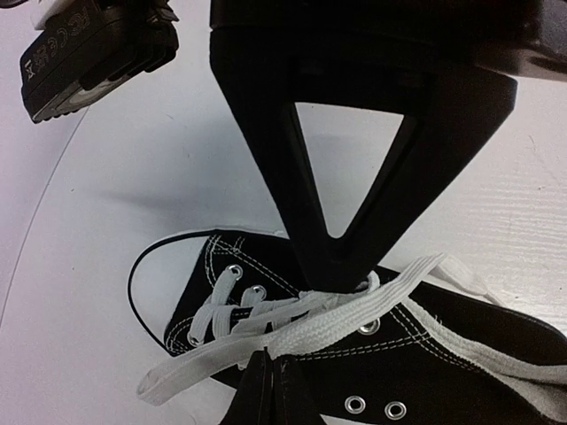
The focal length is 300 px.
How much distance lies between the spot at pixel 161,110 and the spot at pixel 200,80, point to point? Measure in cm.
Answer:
about 5.4 cm
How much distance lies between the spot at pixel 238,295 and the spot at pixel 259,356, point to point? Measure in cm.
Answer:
about 6.1 cm
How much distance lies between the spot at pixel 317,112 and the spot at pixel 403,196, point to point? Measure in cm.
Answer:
about 16.2 cm
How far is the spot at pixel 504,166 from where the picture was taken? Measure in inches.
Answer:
about 5.8 in
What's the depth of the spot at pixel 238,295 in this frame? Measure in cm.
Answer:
about 14.4 cm
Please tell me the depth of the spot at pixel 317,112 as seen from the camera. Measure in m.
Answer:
about 0.218 m
